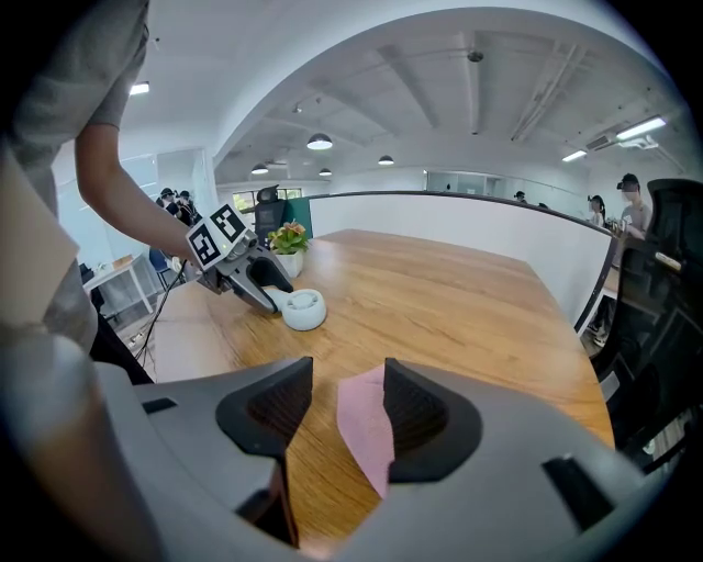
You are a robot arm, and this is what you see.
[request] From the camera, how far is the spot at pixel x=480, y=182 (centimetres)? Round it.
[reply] The spot at pixel x=480, y=182 has a depth from the camera of 428 centimeters.
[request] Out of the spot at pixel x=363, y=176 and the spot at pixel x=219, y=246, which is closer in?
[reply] Between the spot at pixel x=363, y=176 and the spot at pixel x=219, y=246, the one more in the foreground is the spot at pixel x=219, y=246.
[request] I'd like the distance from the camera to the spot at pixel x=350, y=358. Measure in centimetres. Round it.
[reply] Seen from the camera, the spot at pixel x=350, y=358 lies at a depth of 21 centimeters.
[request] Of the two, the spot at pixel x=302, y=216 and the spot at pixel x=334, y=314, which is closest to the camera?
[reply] Weighing the spot at pixel x=302, y=216 against the spot at pixel x=334, y=314 for camera distance, the nearer is the spot at pixel x=334, y=314.
